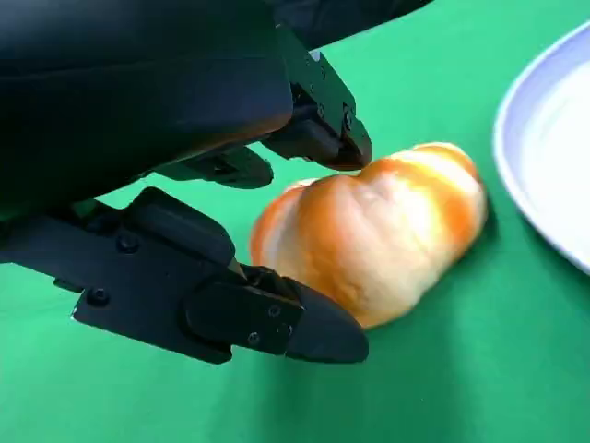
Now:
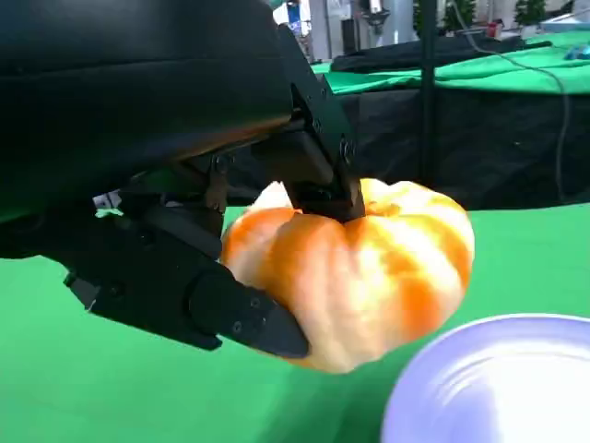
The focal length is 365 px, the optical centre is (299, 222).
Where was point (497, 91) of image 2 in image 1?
out of view
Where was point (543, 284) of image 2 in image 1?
out of view
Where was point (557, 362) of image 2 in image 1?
out of view
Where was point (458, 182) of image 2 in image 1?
out of view
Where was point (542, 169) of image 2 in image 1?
out of view
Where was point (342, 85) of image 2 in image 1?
out of view
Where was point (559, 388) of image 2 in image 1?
out of view
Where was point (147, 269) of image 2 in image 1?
on the gripper
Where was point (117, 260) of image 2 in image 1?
on the gripper
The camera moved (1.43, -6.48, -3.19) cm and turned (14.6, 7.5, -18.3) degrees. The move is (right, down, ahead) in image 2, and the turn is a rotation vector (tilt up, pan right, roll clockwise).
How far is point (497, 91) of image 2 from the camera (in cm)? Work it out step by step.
Match in image 1: out of view, so can't triangulate
Estimated depth ≈ 65.1 cm
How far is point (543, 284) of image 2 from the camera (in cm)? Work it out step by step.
Match in image 1: out of view, so can't triangulate
Estimated depth ≈ 29.1 cm
